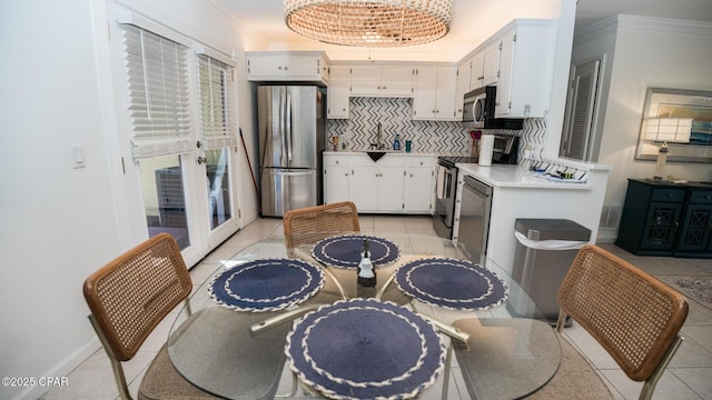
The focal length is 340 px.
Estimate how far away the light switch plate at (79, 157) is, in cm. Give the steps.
Edge pixels: (77, 145), (79, 168)
Real size ≈ 12.4 cm
Size in pixels = √((79 - 77)² + (168 - 145)²) = 23 px
Distance from the camera = focal length × real size / size in pixels = 340 × 12.4 / 23 = 183.3 cm
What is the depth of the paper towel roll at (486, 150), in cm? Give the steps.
Edge pixels: (487, 134), (484, 166)
Real size ≈ 33.2 cm
Size in pixels = √((487 - 484)² + (166 - 134)²) = 32 px
Distance from the camera = focal length × real size / size in pixels = 340 × 33.2 / 32 = 352.8 cm
